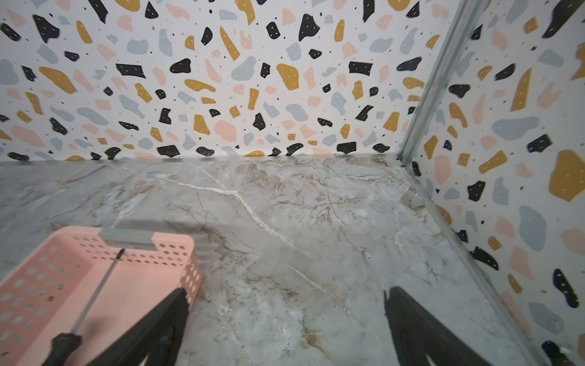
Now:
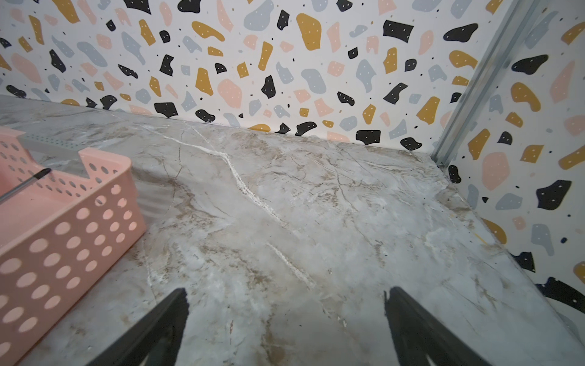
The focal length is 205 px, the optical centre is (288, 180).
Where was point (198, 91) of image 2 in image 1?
[196, 132]
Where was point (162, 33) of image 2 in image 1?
[157, 91]
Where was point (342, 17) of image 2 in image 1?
[314, 63]
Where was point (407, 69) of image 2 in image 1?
[371, 94]
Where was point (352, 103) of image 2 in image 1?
[330, 125]
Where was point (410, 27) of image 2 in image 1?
[370, 65]
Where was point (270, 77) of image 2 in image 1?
[259, 114]
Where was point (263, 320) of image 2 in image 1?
[299, 320]
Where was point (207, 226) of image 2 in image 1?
[243, 262]
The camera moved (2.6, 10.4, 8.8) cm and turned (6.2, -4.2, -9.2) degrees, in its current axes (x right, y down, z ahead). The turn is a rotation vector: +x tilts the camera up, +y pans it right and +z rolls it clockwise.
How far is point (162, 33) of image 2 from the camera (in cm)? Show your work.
Same point in image 1: (157, 91)
Lens distortion: small, but non-square pixels can throw off triangulation
Estimated depth ≈ 41.9 cm
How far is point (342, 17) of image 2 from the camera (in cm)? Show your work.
Same point in image 1: (314, 63)
Lens distortion: small, but non-square pixels can throw off triangulation
Estimated depth ≈ 37.1 cm
